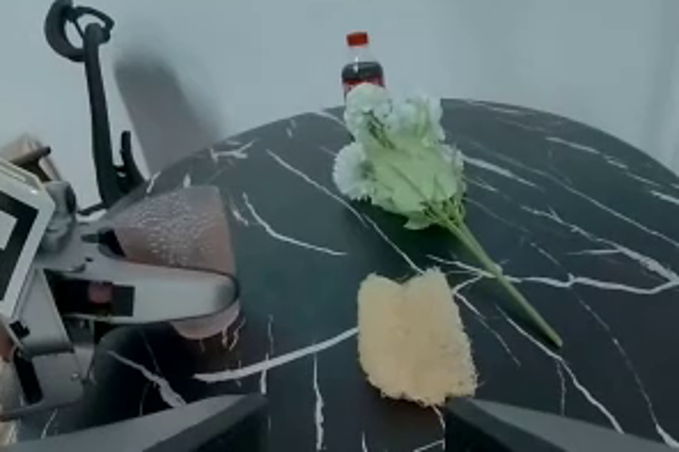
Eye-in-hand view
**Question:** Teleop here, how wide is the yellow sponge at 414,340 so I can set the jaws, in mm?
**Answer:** Edge to edge, the yellow sponge at 414,340 spans 64 mm.

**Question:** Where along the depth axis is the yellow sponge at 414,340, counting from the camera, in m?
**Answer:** The yellow sponge at 414,340 sits 0.199 m from the camera.

